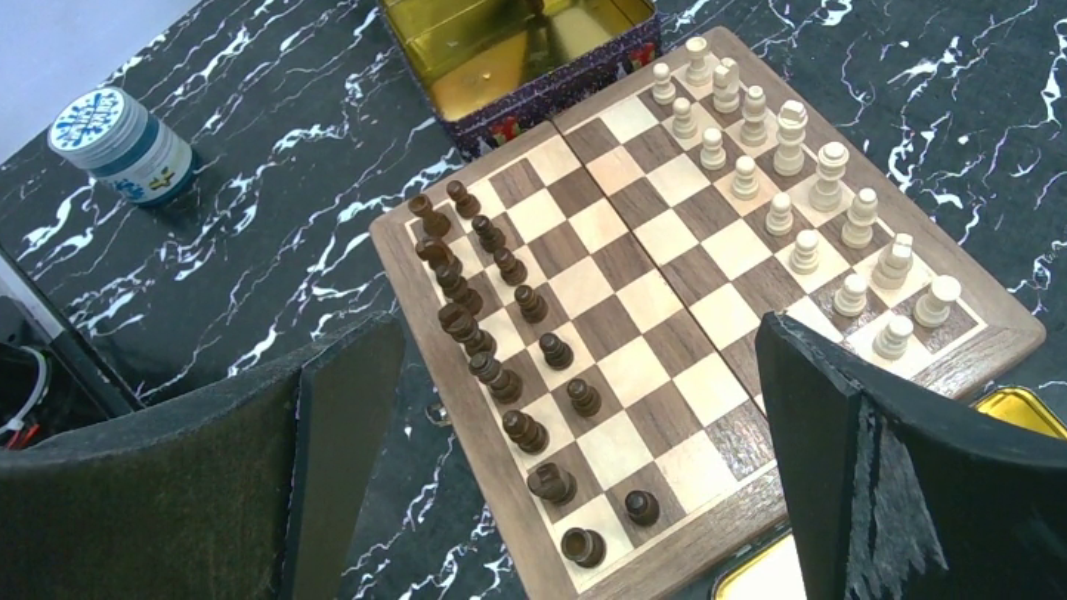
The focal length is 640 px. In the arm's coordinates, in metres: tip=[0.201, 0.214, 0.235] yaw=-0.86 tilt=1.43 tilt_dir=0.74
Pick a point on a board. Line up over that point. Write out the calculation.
Board: pixel (674, 444)
Spot straight below the gripper: (673, 492)
Error right in the image ≈ 0.003 m
Error up in the image ≈ 0.023 m
Image right, in the arm's axes = (cos(yaw), sin(yaw)) = (cos(-0.86), sin(-0.86)) = (0.652, -0.758)
Image up, in the arm's axes = (-sin(yaw), cos(yaw)) = (0.758, 0.652)
Move = error right * image right + error up * image up = 0.003 * (0.652, -0.758) + 0.023 * (0.758, 0.652) = (0.019, 0.013) m
Goal = tip + move = (0.201, 0.214) + (0.019, 0.013) = (0.220, 0.227) m
Distance to move = sqrt(0.019^2 + 0.013^2) = 0.023 m
Already lined up (within 0.02 m)? 0.023 >= 0.02, so no
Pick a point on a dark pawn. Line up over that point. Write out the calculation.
Dark pawn: pixel (522, 429)
Spot straight below the gripper: (673, 492)
Error right in the image ≈ -0.066 m
Error up in the image ≈ 0.026 m
Image right, in the arm's axes = (cos(yaw), sin(yaw)) = (cos(-0.86), sin(-0.86)) = (0.652, -0.758)
Image up, in the arm's axes = (-sin(yaw), cos(yaw)) = (0.758, 0.652)
Move = error right * image right + error up * image up = -0.066 * (0.652, -0.758) + 0.026 * (0.758, 0.652) = (-0.023, 0.067) m
Goal = tip + move = (0.201, 0.214) + (-0.023, 0.067) = (0.178, 0.281) m
Distance to move = sqrt((-0.023)^2 + 0.067^2) = 0.071 m
Already lined up (within 0.02 m)? 0.071 >= 0.02, so no
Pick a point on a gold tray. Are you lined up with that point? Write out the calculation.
Gold tray: pixel (483, 39)
Spot straight below the gripper: (673, 492)
Error right in the image ≈ -0.133 m
Error up in the image ≈ 0.362 m
Image right, in the arm's axes = (cos(yaw), sin(yaw)) = (cos(-0.86), sin(-0.86)) = (0.652, -0.758)
Image up, in the arm's axes = (-sin(yaw), cos(yaw)) = (0.758, 0.652)
Move = error right * image right + error up * image up = -0.133 * (0.652, -0.758) + 0.362 * (0.758, 0.652) = (0.188, 0.337) m
Goal = tip + move = (0.201, 0.214) + (0.188, 0.337) = (0.389, 0.551) m
Distance to move = sqrt(0.188^2 + 0.337^2) = 0.386 m
Lined up (within 0.02 m)? 0.386 >= 0.02, so no
